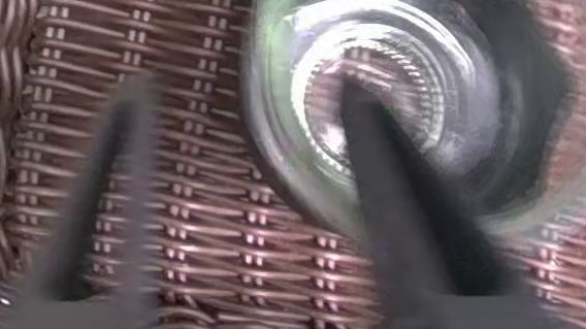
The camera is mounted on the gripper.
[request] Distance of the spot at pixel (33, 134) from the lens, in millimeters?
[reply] 172 millimeters
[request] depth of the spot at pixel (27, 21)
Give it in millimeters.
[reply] 166 millimeters
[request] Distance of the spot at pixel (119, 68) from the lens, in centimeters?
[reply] 17.7 centimeters
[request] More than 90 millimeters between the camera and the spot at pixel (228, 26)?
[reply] yes
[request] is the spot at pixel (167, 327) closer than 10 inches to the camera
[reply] yes
